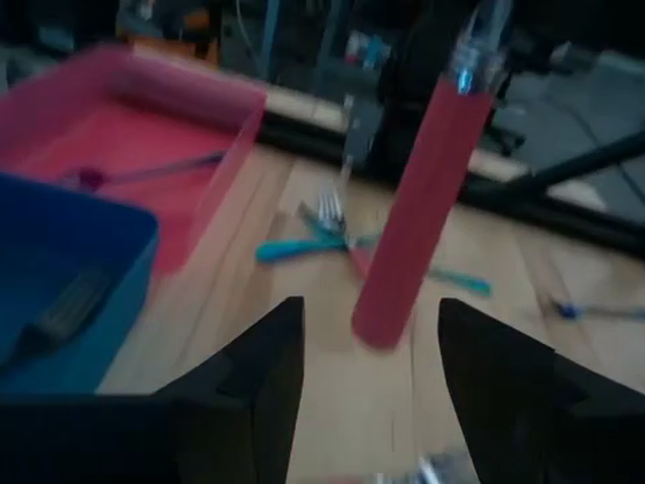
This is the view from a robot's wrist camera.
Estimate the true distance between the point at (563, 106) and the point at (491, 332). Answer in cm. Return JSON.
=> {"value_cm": 431.7}
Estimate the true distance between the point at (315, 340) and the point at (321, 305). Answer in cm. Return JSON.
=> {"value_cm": 3.7}
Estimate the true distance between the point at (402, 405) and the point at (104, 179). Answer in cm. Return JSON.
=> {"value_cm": 31.6}
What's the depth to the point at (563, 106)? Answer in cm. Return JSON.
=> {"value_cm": 368.2}
